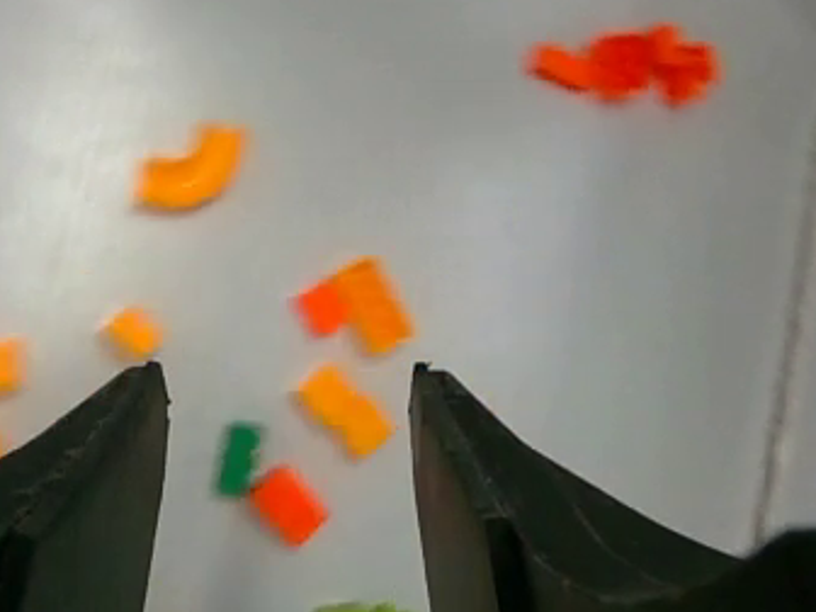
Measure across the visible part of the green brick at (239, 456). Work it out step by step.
Physical size ≈ 2.4 cm
Edges: (234, 497), (244, 423)
Size in pixels = √((244 - 234)² + (497 - 423)²) = 75 px
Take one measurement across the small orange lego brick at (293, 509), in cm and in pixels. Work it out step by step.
Physical size ≈ 2.5 cm
Edges: (262, 478), (315, 531)
Size in pixels = √((315 - 262)² + (531 - 478)²) = 75 px
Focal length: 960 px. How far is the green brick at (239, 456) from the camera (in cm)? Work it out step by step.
Depth = focal length · physical size / size in pixels = 960 · 2.4 / 75 = 30.7 cm
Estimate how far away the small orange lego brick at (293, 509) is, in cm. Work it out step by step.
Depth = focal length · physical size / size in pixels = 960 · 2.5 / 75 = 32.0 cm
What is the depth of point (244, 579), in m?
0.314
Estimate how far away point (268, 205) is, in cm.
32.9
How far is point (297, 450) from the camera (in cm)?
32.3
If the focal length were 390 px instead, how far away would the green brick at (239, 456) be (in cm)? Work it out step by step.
Depth = focal length · physical size / size in pixels = 390 · 2.4 / 75 = 12.5 cm
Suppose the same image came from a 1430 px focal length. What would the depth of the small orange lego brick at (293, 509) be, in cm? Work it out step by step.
Depth = focal length · physical size / size in pixels = 1430 · 2.5 / 75 = 47.7 cm
